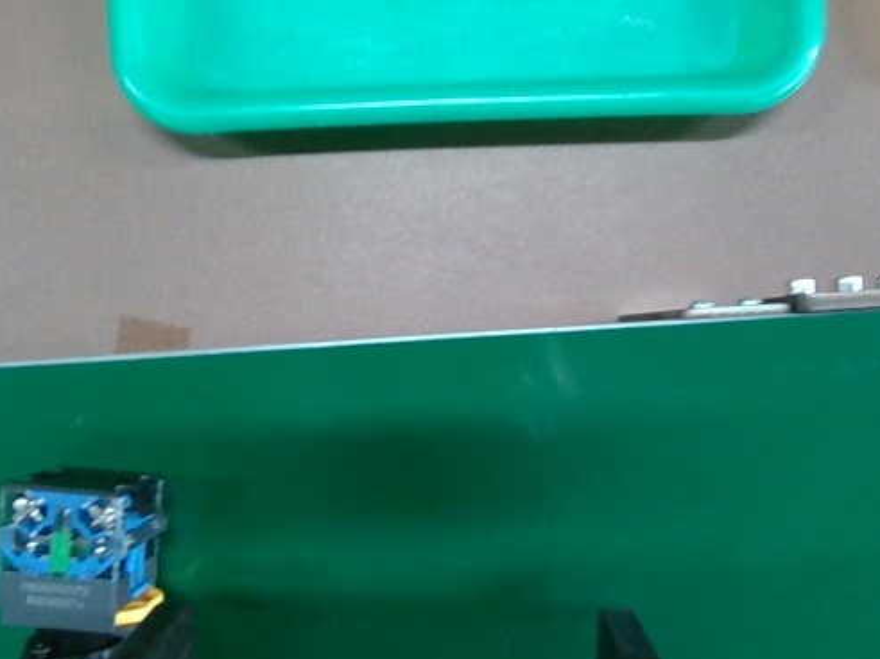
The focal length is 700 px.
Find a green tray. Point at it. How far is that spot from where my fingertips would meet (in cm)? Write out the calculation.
Where the fingertips would meet: pixel (401, 625), depth ≈ 16.4 cm
Green tray: pixel (237, 34), depth ≈ 26.7 cm
Ahead = object depth - fingertip depth = 26.7 - 16.4 = 10.3 cm
Right of the fingertips ≈ -7.1 cm
Down from the fingertips ≈ -19.1 cm
Distance = √(ahead² + right² + down²) = √(10.3² + (-7.1)² + (-19.1)²) = 22.8 cm
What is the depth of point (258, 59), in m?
0.27
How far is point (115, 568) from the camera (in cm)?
19.0
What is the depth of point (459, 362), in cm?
20.6
